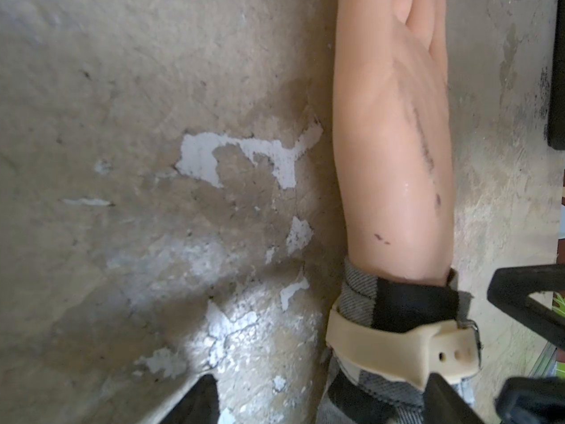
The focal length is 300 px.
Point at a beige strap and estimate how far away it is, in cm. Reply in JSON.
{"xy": [436, 348], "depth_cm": 10.4}
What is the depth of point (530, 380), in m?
0.09
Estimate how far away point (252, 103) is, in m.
0.11
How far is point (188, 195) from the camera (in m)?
0.10
